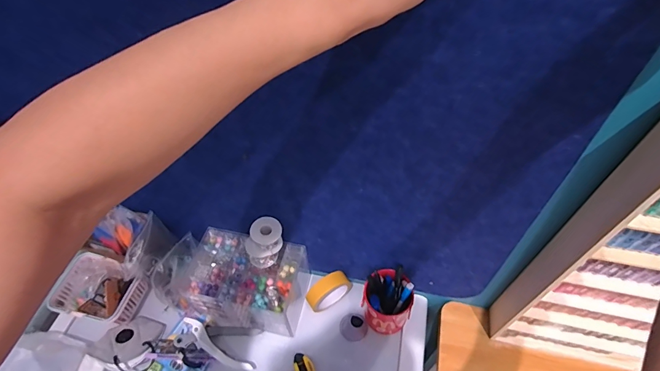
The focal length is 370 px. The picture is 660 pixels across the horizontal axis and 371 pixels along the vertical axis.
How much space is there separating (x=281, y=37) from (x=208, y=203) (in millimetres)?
519

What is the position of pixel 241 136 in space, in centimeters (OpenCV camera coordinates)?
(-12.7, -7.1, 52.8)

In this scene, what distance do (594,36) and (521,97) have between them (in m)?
0.078

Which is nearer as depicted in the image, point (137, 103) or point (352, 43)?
point (137, 103)

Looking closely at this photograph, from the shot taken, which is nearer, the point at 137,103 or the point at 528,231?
the point at 137,103

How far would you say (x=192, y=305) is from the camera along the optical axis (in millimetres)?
801

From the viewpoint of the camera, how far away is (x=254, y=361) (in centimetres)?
74.1

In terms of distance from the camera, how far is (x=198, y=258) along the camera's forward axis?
0.747 meters

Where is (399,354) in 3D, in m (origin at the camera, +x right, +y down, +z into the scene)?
(0.139, 0.339, 0.743)

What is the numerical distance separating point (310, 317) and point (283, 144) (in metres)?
0.446

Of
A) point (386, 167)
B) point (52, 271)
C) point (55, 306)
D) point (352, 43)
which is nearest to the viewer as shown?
point (52, 271)

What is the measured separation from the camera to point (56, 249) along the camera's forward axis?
0.211 metres

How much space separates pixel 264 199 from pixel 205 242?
0.203m

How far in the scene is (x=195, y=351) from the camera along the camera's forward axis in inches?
29.53

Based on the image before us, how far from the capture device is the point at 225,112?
0.846ft

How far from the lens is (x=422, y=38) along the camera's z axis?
35.0cm

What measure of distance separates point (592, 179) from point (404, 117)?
0.243 meters

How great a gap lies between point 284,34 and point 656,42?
12.17 inches

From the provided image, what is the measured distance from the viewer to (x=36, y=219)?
200mm

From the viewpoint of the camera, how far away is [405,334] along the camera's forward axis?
762mm

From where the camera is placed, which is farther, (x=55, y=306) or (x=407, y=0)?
(x=55, y=306)

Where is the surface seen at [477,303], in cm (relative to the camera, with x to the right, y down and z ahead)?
(31.0, 24.8, 77.9)

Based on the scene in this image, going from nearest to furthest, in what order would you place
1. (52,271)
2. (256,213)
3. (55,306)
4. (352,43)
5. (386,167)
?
1. (52,271)
2. (352,43)
3. (386,167)
4. (256,213)
5. (55,306)
